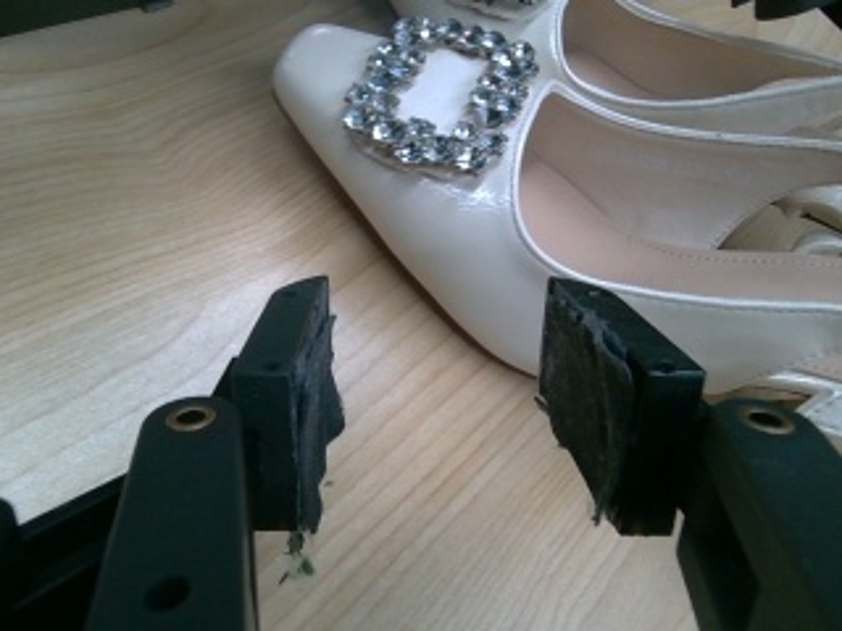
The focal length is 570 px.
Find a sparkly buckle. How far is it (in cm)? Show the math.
Position in the image: (406, 143)
Opposite edges: (366, 66), (505, 123)
Apparent size = √((505 - 366)² + (123 - 66)²) = 150 px
True size ≈ 3.9 cm
Distance from the camera = focal length · true size / apparent size = 570 · 3.9 / 150 = 14.8 cm
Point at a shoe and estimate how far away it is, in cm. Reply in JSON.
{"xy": [603, 201], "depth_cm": 18.4}
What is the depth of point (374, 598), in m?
0.129
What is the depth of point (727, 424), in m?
0.067
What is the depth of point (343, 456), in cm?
14.0
